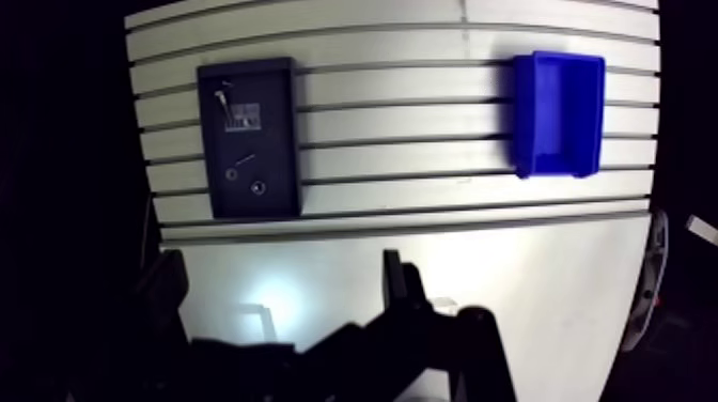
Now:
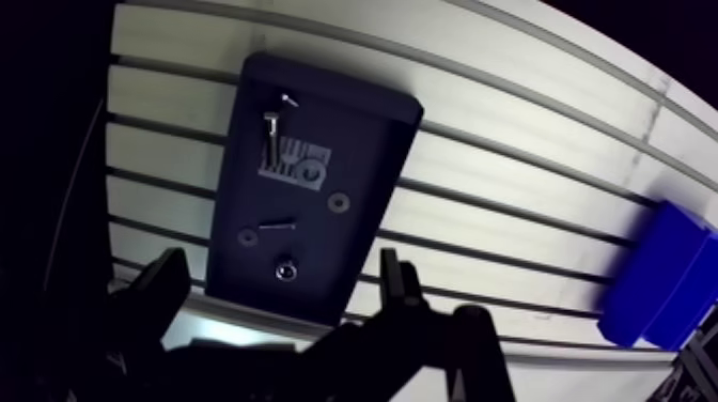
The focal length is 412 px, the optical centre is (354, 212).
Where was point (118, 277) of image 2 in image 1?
[165, 238]
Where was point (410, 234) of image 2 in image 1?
[326, 140]
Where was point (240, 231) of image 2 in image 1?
[226, 171]
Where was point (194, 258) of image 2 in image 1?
[207, 203]
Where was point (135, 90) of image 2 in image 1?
[150, 109]
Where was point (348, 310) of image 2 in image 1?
[312, 211]
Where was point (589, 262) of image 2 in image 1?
[476, 123]
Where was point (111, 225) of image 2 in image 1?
[154, 200]
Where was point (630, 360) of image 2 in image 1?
[591, 213]
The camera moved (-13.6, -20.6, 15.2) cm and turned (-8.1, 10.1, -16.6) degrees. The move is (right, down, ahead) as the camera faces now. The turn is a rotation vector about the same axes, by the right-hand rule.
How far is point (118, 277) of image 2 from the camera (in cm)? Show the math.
Same point in image 1: (165, 238)
Lens distortion: too large to triangulate
Depth by eye ≈ 37.3 cm
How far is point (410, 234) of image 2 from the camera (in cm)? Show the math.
Same point in image 1: (326, 140)
Lens distortion: small
Without the rotation = (326, 140) rotated by (8.1, -10.1, 16.6) degrees = (282, 60)
Disparity in y = 60 − 234 = -174 px
Pixels from centre = 60 − 212 = -152 px
Depth = (focal length × move down − pixels from centre × move ahead) ÷ disparity = (412 × (-20.6) − (-152) × 15.2) ÷ (-174) = (-8487.2 − (-2310.4)) ÷ (-174) = -6176.8 ÷ (-174) = 35.5 cm
